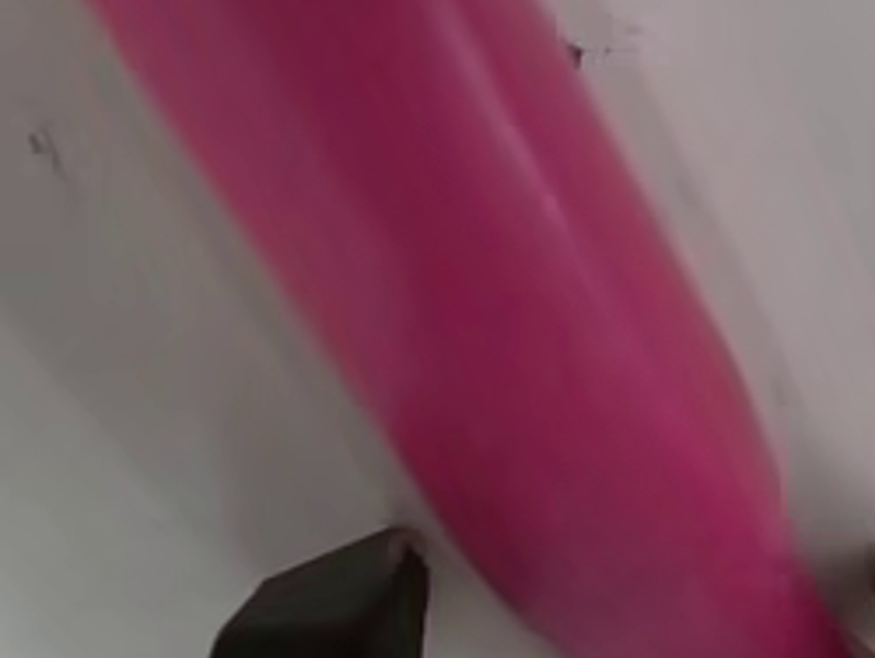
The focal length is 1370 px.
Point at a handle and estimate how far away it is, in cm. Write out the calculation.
Pixel: (414, 148)
Edges: (299, 309), (600, 118)
Span in pixels = sqrt((600 - 299)^2 + (309 - 118)^2) = 356 px
Actual span ≈ 2.2 cm
Depth = focal length * actual span / span in pixels = 1370 * 2.2 / 356 = 8.5 cm
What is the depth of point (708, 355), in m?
0.090
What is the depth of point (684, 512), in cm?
9.0
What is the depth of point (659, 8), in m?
0.082
